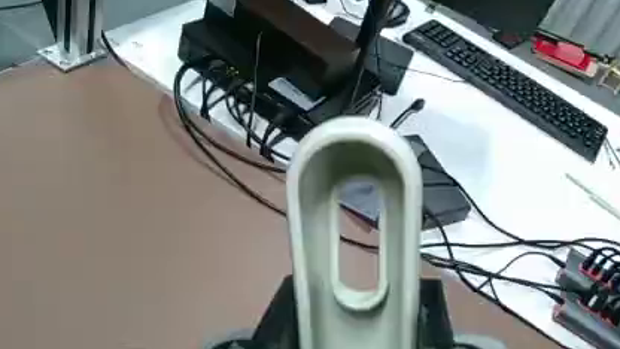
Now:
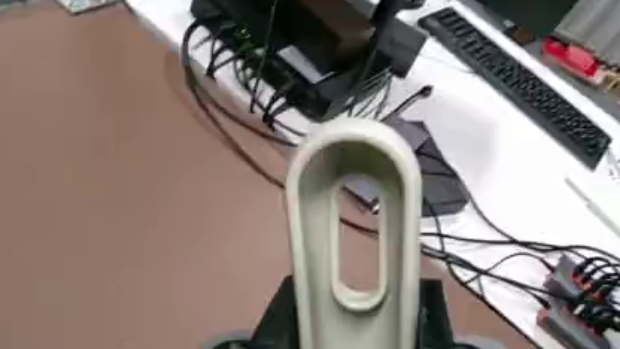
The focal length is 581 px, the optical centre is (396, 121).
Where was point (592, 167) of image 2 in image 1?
[591, 159]
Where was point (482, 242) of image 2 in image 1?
[490, 246]
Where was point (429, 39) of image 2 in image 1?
[416, 53]
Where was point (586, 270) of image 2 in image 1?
[596, 261]
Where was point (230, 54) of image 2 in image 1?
[221, 92]
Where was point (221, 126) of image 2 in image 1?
[219, 163]
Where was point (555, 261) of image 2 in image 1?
[564, 257]
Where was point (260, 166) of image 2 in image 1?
[260, 197]
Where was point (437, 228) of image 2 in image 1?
[443, 238]
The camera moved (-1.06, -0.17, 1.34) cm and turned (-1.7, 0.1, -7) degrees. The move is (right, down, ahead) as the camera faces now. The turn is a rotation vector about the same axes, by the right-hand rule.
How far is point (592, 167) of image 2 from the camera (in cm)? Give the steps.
Match in image 1: (591, 159)
Lens distortion: small
Corrected for the turn = (591, 159) rotated by (1.7, -0.1, 7) degrees = (584, 165)
Parallax in x = 584 - 592 = -8 px, too small to triangulate
Depth ≈ 106.1 cm
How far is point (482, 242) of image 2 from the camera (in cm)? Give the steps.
Match in image 1: (490, 246)
Lens distortion: small
Corrected for the turn = (490, 246) rotated by (1.7, -0.1, 7) degrees = (474, 238)
Parallax in x = 474 - 482 = -8 px, too small to triangulate
Depth ≈ 78.7 cm
